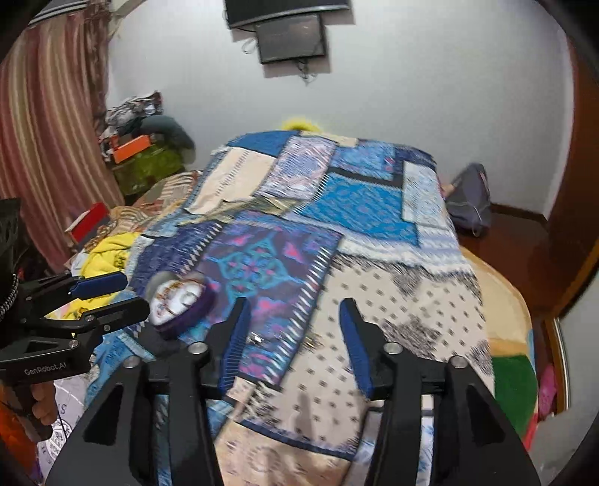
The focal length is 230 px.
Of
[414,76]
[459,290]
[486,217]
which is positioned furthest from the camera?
[486,217]

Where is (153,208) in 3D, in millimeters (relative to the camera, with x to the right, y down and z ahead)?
(-666, -190, 961)

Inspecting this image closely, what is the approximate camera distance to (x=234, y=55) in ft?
3.49

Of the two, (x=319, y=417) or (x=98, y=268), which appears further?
(x=98, y=268)

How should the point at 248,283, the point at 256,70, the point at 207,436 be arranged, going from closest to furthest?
1. the point at 207,436
2. the point at 248,283
3. the point at 256,70

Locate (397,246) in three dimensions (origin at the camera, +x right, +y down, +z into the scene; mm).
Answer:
(177, -1, 361)

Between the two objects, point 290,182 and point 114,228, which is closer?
point 290,182

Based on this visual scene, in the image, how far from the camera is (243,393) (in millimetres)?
201

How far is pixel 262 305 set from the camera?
28.4 cm

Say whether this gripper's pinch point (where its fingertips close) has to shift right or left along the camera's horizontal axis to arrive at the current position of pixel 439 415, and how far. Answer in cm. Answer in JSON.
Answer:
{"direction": "right", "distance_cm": 4.9}

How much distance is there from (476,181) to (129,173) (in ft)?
7.65

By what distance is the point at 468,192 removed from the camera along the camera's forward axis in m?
1.04

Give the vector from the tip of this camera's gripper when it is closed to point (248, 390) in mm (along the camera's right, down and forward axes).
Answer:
(-47, 113, 75)

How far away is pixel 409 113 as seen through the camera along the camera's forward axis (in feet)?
3.52

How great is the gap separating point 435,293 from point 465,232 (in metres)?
1.22

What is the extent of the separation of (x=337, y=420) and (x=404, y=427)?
17.1 cm

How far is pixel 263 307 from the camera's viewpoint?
28.3 cm

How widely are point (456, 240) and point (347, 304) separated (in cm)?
44.0

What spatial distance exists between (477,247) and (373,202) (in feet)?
3.20

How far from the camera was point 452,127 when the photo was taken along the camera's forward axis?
101.5 centimetres

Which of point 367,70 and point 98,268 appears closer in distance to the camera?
point 98,268

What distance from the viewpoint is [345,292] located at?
11.09 inches

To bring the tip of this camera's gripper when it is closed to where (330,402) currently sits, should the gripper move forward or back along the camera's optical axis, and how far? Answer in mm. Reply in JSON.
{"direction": "forward", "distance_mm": 60}

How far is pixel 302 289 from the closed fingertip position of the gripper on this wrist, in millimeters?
161

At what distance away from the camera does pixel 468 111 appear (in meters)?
0.90

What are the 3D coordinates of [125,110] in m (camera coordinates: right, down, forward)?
(-1.233, -1.018, 1.148)

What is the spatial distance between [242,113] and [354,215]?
127.9 cm
